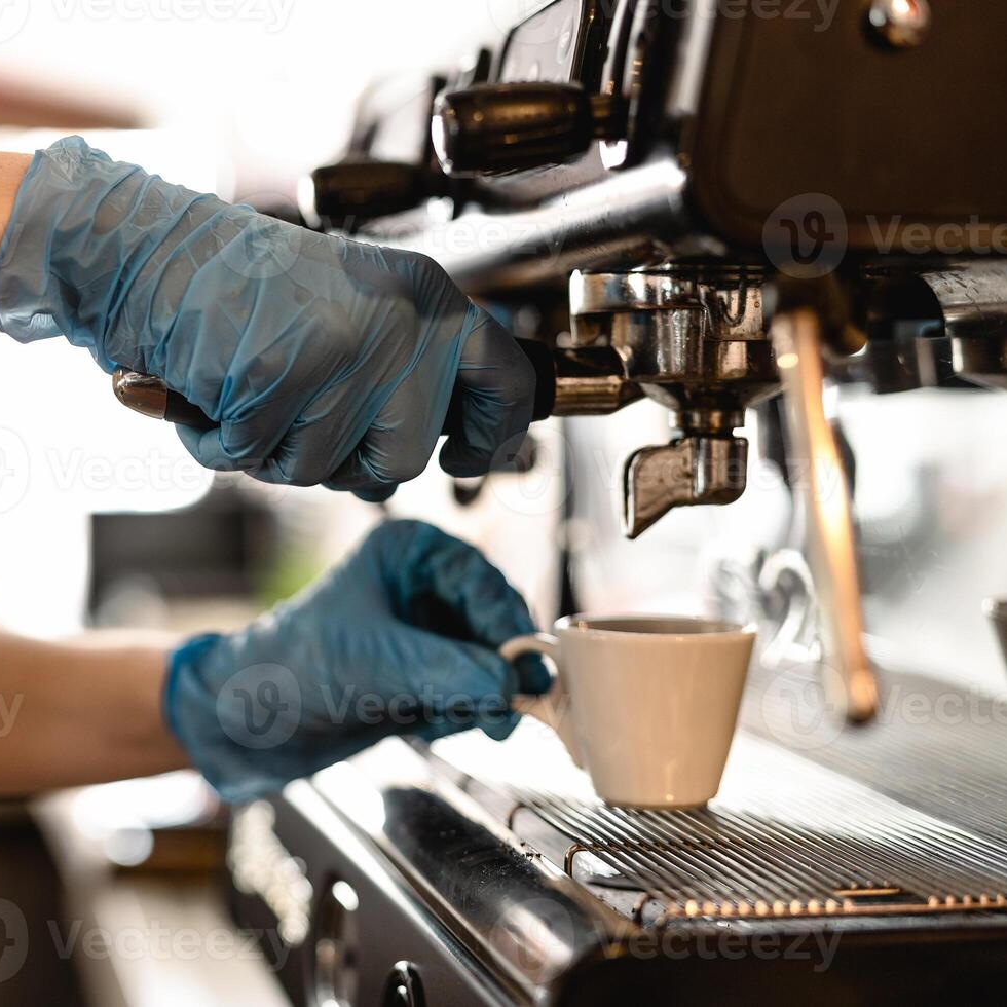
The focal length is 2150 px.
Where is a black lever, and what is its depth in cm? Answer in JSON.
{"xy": [198, 418], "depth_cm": 69.1}
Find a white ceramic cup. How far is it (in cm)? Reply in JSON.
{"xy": [644, 701], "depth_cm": 72.6}
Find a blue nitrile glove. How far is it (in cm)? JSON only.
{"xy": [261, 328], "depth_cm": 65.2}
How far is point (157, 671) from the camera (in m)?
0.962
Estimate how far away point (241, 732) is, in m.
0.900
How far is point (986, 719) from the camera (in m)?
0.810
